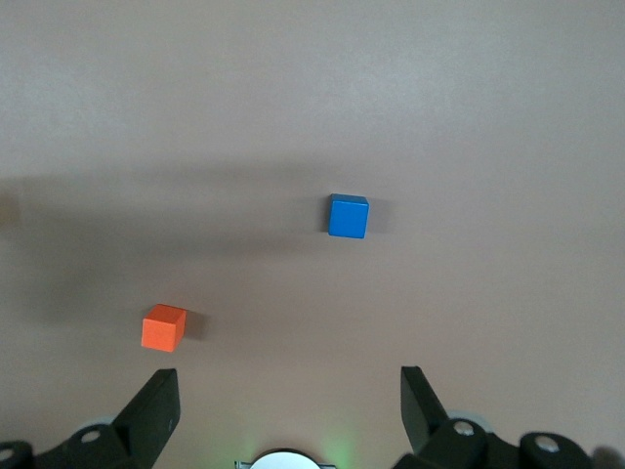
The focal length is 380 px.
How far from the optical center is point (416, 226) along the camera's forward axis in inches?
22.03

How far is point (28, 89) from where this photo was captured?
519mm

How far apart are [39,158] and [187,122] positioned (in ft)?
0.751

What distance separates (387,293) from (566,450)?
50.4 cm

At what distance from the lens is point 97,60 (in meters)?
0.506

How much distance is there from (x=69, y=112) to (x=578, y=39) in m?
0.689

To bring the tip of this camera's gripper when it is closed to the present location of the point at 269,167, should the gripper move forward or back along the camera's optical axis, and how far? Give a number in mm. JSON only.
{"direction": "forward", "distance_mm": 378}

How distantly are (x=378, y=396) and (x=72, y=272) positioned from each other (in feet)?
1.787

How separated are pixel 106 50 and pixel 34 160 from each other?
19.6cm

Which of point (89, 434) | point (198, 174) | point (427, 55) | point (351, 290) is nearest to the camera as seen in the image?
point (89, 434)

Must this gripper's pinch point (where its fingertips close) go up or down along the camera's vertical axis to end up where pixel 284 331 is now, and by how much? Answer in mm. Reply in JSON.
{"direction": "down", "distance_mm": 97}

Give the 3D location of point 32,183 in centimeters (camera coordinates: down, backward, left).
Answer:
(-7.9, -55.7, 42.0)

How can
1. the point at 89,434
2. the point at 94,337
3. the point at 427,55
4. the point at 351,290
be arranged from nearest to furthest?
the point at 89,434 → the point at 427,55 → the point at 351,290 → the point at 94,337

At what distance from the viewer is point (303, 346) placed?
24.60 inches

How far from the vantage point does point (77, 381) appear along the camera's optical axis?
66.0cm

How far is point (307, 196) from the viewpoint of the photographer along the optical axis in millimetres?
553

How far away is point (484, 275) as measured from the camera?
0.578 meters

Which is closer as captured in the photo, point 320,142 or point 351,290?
point 320,142

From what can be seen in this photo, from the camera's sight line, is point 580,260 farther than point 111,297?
No

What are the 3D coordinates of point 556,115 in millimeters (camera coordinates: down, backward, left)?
(-163, -508, -327)

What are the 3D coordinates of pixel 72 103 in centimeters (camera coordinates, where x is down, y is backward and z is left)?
(-18.6, -52.3, 33.8)

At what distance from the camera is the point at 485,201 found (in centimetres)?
54.5

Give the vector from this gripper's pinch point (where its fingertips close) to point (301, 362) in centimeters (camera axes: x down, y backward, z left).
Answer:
(15.2, -47.0, 1.2)

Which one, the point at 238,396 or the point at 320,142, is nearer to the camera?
the point at 320,142

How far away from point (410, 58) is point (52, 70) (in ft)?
1.591

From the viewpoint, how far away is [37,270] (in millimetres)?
600

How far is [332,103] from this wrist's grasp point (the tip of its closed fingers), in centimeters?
42.6
